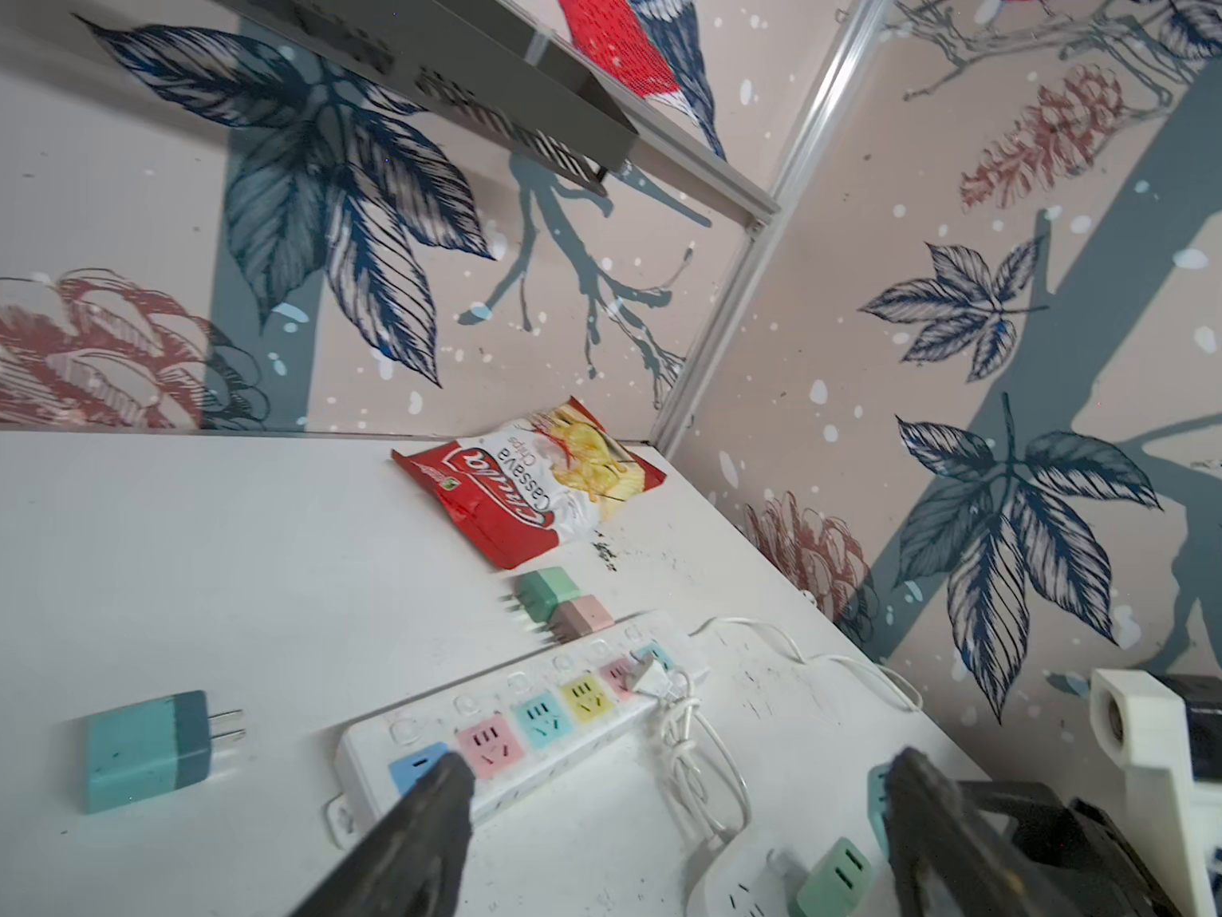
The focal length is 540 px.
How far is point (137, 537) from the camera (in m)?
0.38
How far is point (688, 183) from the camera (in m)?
0.75
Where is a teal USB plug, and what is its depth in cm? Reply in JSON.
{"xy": [150, 743], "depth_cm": 27.0}
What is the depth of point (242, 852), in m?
0.27
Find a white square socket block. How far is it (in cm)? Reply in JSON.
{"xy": [528, 716], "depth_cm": 38.0}
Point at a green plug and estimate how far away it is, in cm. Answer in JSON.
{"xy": [825, 903], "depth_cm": 33.3}
